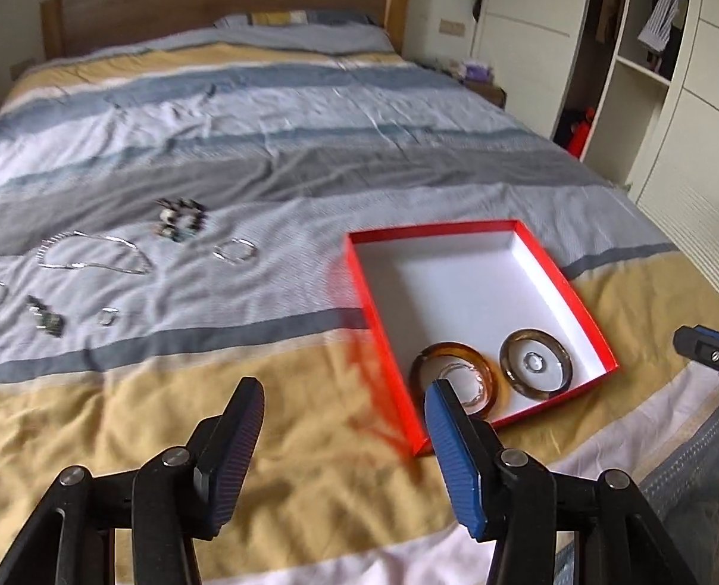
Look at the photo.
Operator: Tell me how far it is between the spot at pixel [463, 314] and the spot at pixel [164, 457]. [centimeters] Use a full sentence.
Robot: The straight-line distance between the spot at pixel [463, 314] and the spot at pixel [164, 457] is 30.4 centimeters.
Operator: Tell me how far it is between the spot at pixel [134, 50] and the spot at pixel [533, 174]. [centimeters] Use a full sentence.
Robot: The straight-line distance between the spot at pixel [134, 50] and the spot at pixel [533, 174] is 145.4 centimeters.
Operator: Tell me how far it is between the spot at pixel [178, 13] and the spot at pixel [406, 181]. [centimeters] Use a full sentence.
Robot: The straight-line distance between the spot at pixel [178, 13] and the spot at pixel [406, 181] is 157.6 centimeters.
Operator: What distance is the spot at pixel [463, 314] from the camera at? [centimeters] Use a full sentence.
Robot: Looking through the camera, the spot at pixel [463, 314] is about 33.7 centimeters away.
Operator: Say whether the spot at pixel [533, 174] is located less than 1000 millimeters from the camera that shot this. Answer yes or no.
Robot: yes
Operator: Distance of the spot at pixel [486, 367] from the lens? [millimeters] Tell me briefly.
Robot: The depth of the spot at pixel [486, 367] is 292 millimeters.
